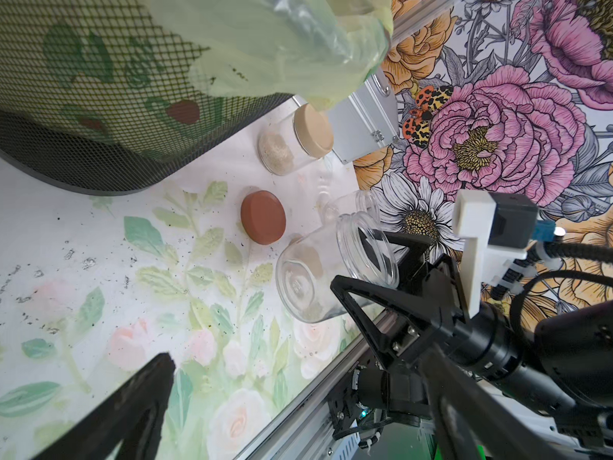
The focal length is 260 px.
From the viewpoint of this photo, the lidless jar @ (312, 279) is 10 in away.
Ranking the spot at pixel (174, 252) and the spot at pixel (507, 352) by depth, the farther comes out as the spot at pixel (174, 252).
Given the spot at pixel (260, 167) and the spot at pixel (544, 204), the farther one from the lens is the spot at pixel (544, 204).
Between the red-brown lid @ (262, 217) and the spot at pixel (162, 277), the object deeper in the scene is the red-brown lid @ (262, 217).
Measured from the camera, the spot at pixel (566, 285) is 24 in away.
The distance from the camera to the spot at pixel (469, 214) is 8 in.
